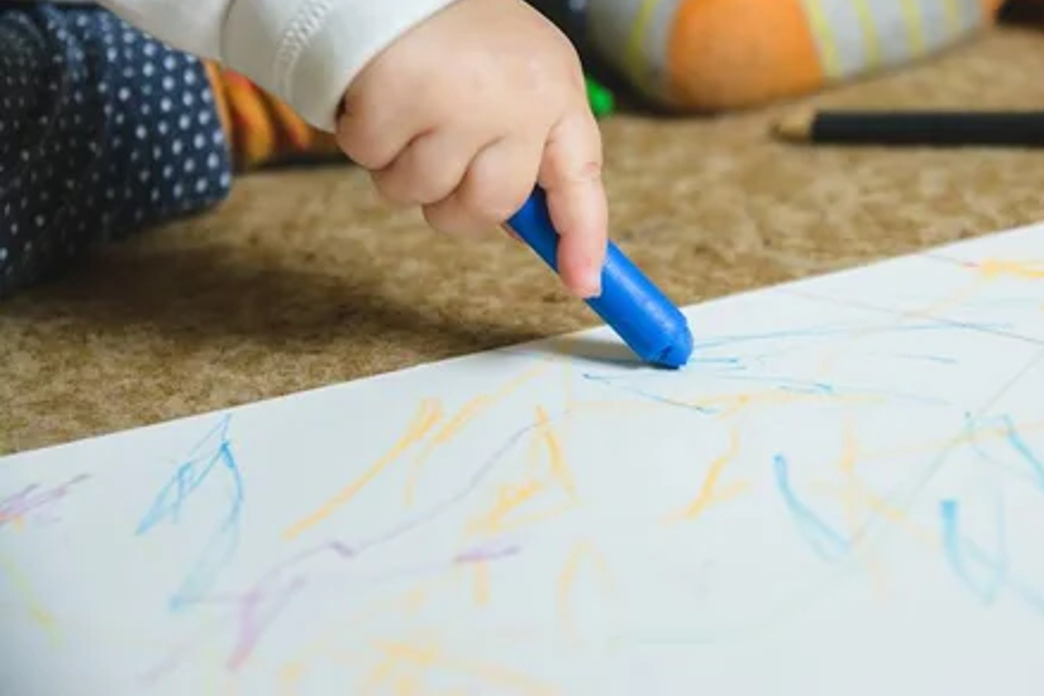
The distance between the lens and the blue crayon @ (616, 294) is 418 millimetres.
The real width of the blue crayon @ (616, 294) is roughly 11 millimetres.
